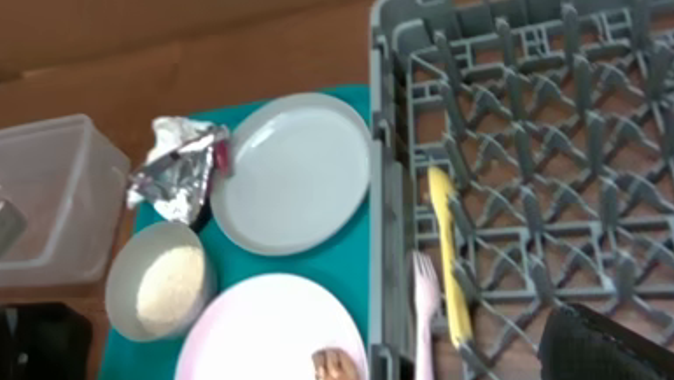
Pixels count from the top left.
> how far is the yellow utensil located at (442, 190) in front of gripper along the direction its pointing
Around 13.7 in to go.
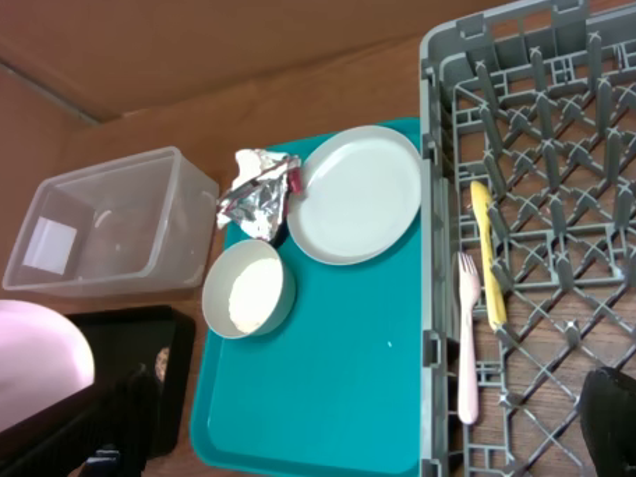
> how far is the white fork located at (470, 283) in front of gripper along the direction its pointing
Around 11.8 in to go.
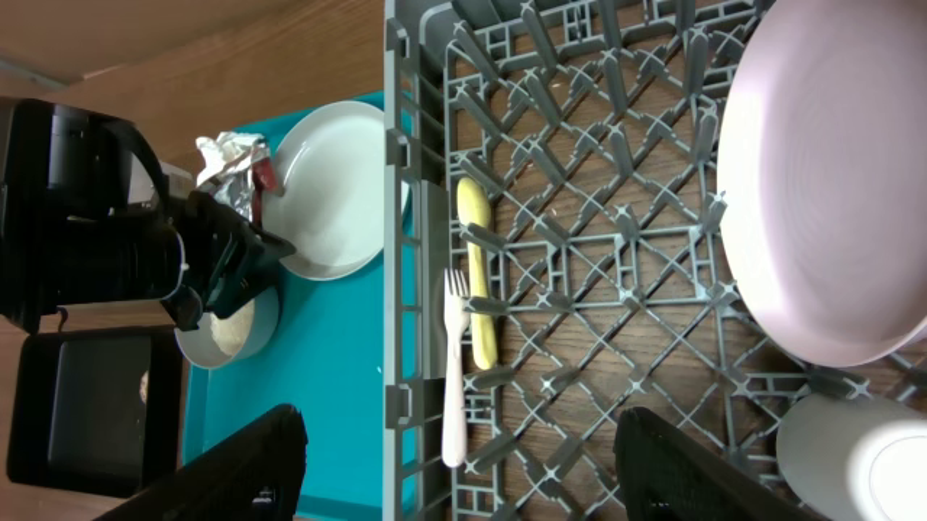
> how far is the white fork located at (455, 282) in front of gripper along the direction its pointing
Around 10.9 in to go.
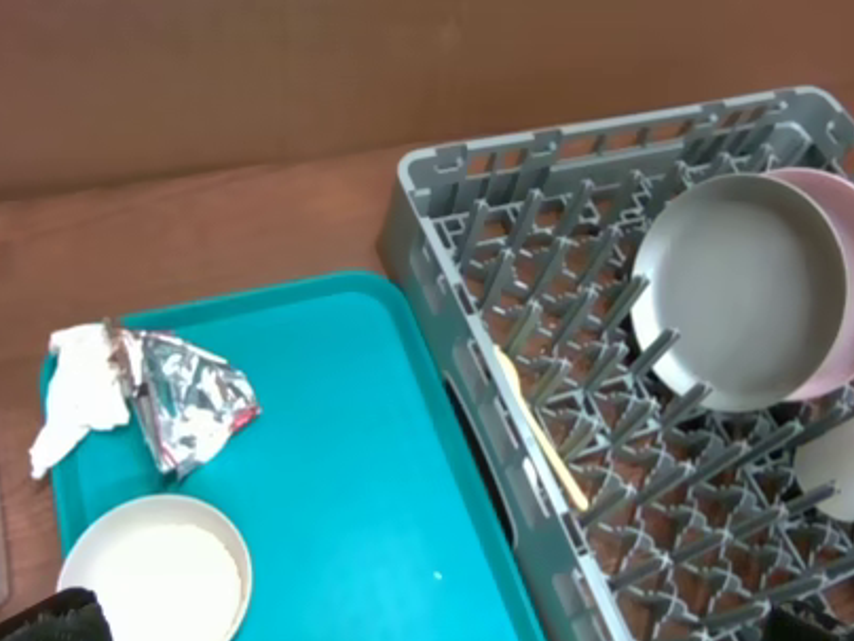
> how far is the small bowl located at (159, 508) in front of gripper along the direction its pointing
Around 12.8 in to go.
